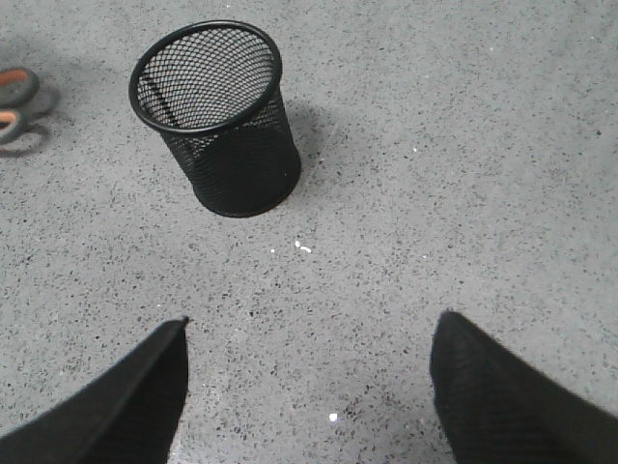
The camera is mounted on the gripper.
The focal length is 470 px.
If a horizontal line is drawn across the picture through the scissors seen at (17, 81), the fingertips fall below it.
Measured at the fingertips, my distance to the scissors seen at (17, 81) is 44 centimetres.
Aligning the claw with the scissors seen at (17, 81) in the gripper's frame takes 26 centimetres to the left and 4 centimetres up.
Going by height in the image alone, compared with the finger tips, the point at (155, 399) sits lower.
